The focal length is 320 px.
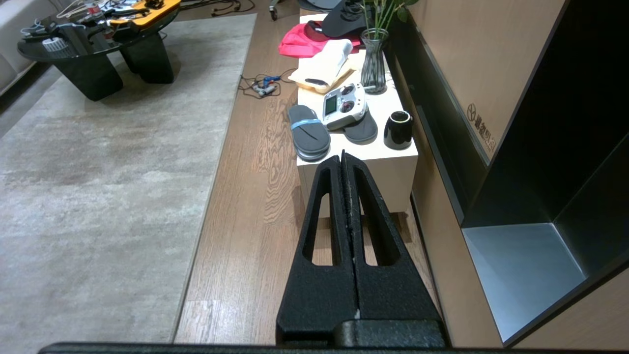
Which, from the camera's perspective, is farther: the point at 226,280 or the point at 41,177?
the point at 41,177

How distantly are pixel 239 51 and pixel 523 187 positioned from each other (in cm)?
214.9

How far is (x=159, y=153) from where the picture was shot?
1.677m

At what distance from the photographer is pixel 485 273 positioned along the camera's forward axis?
2.398ft

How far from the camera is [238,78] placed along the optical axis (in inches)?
82.69

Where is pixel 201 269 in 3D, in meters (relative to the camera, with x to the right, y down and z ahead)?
(-0.422, 0.366, 1.210)

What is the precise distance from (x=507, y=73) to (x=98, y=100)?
2342mm

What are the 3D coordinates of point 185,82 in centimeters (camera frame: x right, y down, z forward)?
(-84.7, -61.6, 213.3)

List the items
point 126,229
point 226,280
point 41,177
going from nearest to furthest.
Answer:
1. point 226,280
2. point 126,229
3. point 41,177

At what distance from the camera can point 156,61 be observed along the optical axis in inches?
80.31

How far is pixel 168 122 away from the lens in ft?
6.077

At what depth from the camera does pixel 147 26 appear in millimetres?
1767

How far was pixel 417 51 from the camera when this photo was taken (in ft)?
3.658

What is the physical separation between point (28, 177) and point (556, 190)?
2.259 m

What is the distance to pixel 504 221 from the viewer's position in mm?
810

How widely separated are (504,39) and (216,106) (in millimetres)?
1627

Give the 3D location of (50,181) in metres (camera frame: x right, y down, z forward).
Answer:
(-1.335, 0.039, 1.612)

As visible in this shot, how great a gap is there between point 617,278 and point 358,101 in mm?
770

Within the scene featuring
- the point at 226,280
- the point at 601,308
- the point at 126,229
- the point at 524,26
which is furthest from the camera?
the point at 126,229

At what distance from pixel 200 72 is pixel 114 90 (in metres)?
0.570

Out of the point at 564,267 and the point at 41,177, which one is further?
the point at 41,177

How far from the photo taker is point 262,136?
1696 mm

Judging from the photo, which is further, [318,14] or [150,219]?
[318,14]
